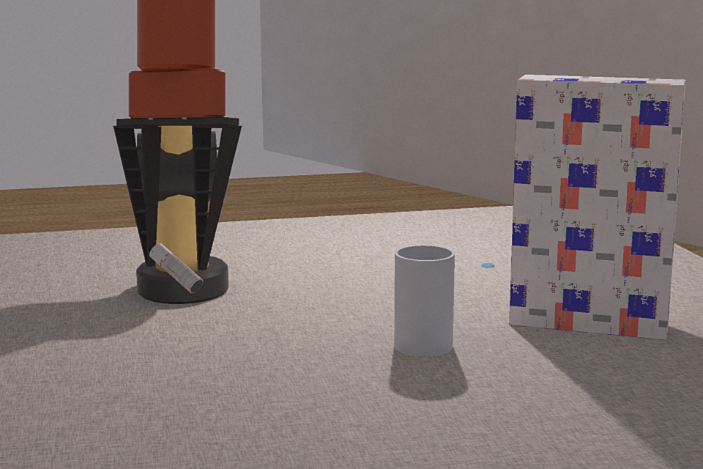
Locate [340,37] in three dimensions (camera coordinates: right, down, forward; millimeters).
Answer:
(-56, -1030, 5956)

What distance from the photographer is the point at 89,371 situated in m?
1.218

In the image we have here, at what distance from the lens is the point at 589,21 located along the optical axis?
4750mm

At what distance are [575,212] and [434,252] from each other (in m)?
0.169

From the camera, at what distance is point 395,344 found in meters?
1.283

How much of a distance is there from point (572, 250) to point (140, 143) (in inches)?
21.40

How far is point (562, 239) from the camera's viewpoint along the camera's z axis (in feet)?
4.313

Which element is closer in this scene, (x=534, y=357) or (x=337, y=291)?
(x=534, y=357)

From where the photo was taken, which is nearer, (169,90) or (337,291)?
(169,90)

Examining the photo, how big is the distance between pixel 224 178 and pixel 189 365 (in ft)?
1.283

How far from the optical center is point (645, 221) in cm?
128.1

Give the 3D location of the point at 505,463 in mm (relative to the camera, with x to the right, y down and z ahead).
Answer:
(136, 202, 1002)

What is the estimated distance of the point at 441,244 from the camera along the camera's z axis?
1.719 m

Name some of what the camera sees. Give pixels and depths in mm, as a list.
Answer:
- battery (176,268): 917 mm

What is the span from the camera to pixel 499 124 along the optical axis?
522.3 centimetres

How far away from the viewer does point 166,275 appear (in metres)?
1.441

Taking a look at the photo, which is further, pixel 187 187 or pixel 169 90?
pixel 187 187

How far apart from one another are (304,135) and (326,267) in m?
4.773
